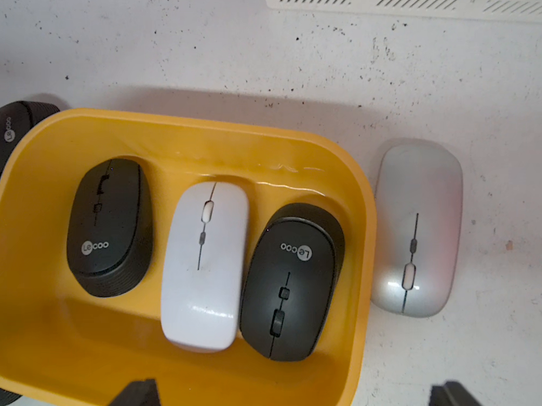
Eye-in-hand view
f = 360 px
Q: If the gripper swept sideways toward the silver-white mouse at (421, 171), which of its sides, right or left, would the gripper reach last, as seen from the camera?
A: Right
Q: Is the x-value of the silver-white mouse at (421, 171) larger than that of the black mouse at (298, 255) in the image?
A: Yes
